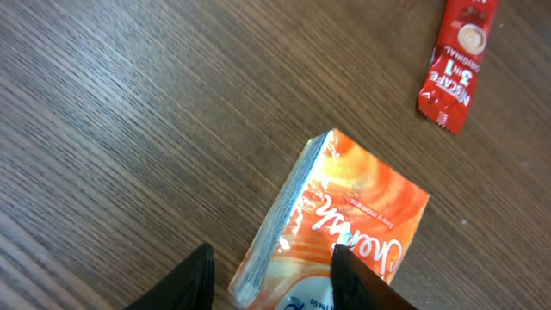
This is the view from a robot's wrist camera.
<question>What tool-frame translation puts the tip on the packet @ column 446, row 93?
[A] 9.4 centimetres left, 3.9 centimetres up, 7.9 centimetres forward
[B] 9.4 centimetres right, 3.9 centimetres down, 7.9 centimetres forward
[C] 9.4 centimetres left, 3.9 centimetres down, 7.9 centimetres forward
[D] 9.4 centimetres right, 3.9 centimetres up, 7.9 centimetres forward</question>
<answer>D</answer>
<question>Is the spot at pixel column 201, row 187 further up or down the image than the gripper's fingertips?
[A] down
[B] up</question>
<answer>B</answer>
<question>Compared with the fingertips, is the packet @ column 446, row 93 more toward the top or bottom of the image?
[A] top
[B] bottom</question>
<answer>A</answer>
